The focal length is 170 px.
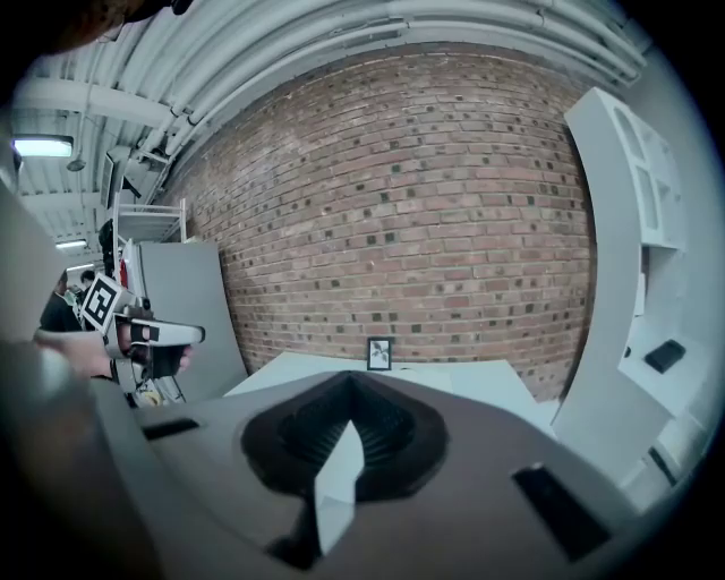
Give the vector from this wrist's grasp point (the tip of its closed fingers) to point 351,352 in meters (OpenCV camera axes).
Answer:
(-0.017, 0.279, 0.754)

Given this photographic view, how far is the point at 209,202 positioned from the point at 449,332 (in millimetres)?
1805

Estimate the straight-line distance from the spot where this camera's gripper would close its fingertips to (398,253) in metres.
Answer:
0.66

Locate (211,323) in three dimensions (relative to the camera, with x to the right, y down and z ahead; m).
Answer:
(-0.923, 0.218, 0.890)

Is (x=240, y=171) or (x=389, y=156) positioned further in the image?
(x=240, y=171)

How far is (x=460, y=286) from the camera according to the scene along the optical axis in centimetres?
65.1

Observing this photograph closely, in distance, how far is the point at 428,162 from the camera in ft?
1.92

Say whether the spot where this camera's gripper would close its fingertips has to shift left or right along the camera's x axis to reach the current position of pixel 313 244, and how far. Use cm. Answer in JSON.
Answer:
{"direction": "left", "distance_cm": 20.3}

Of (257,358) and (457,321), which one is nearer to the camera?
(457,321)

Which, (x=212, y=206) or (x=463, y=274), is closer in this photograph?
(x=463, y=274)

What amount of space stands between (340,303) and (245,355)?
97.4 centimetres

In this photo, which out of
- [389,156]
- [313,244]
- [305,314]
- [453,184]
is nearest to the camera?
[453,184]

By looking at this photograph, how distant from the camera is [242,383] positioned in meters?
0.68

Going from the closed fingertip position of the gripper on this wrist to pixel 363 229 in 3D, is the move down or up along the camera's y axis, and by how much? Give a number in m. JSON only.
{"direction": "up", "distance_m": 0.314}

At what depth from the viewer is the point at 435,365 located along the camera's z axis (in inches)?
27.87

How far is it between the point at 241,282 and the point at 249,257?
0.628 feet

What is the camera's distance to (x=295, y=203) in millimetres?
791

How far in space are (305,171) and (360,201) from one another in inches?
13.53

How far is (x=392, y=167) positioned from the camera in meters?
0.63

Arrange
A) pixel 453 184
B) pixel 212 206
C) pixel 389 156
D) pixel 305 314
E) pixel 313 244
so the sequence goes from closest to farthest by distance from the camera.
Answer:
pixel 453 184, pixel 389 156, pixel 313 244, pixel 305 314, pixel 212 206

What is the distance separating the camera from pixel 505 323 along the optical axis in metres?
0.61

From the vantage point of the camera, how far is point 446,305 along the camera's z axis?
26.82 inches

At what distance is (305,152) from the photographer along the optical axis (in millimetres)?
719

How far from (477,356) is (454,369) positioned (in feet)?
0.47

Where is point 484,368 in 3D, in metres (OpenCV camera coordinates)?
(0.555, 0.346, 0.604)

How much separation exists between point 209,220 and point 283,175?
791mm

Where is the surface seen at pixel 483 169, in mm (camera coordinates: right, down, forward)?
(523, -495, 525)
